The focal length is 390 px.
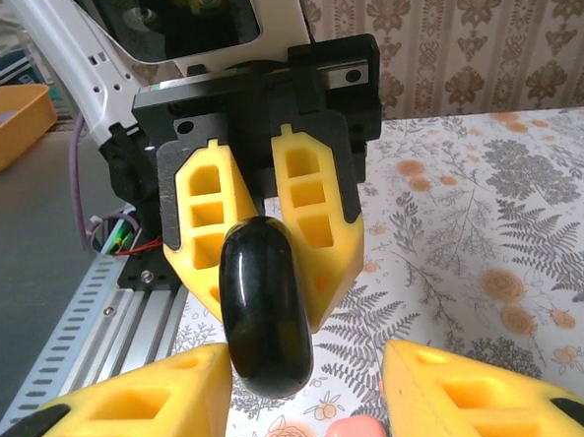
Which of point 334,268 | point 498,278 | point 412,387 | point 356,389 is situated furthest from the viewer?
point 498,278

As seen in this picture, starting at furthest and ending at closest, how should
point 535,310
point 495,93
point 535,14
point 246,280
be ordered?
1. point 495,93
2. point 535,14
3. point 535,310
4. point 246,280

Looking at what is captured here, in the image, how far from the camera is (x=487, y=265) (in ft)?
1.293

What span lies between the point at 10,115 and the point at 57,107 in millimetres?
83

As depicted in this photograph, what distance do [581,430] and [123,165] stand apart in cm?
41.9

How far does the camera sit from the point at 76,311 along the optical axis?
41.1 centimetres

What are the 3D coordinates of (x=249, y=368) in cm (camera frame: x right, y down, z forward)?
(-1.0, 3.5, 9.1)

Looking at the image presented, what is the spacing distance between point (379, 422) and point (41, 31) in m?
0.430

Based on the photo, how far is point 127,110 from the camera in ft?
1.252

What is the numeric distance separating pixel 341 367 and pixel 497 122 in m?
0.488

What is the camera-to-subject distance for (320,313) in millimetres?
117

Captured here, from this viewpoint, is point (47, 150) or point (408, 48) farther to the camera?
point (47, 150)

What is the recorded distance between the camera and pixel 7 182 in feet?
2.058

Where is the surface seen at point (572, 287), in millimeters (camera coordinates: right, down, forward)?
(272, 67, 362)

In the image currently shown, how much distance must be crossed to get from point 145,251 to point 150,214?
44 mm

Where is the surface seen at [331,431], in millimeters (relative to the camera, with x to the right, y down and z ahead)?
(29, 155, 279)

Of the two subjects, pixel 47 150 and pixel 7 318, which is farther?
pixel 47 150

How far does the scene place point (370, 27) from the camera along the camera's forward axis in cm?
62.1

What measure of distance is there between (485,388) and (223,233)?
8.4 cm

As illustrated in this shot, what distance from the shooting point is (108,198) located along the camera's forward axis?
1.848 feet

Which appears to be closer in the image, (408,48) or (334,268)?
(334,268)

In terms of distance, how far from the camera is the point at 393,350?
8.5 cm

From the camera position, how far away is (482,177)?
504 mm
